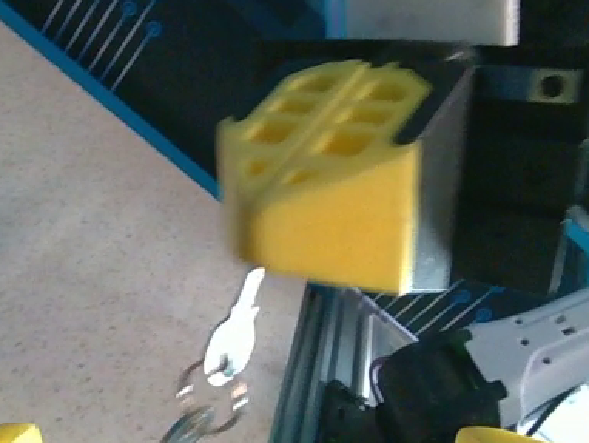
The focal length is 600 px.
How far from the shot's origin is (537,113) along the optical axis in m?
0.172

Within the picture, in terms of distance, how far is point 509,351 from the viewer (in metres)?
0.427

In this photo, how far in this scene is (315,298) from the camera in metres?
0.693

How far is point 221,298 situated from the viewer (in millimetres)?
564

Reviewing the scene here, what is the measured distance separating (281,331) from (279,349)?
1.17 inches

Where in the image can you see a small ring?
(213,385)

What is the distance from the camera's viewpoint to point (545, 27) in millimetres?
218

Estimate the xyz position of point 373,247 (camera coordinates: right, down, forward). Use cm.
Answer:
(1.7, 0.6, 12.9)

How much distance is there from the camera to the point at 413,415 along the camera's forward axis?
428mm

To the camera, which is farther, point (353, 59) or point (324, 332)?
point (324, 332)

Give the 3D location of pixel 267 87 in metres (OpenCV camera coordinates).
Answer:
(-0.007, -0.035, 0.160)

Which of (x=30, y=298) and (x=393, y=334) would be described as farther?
(x=393, y=334)

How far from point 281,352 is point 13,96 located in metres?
0.360

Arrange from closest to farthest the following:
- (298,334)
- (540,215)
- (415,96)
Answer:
(415,96), (540,215), (298,334)

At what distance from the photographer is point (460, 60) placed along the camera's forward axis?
0.157m

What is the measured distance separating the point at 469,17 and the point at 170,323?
1.223 ft

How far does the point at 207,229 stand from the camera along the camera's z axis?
2.101ft

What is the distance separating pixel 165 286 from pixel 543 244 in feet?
1.302
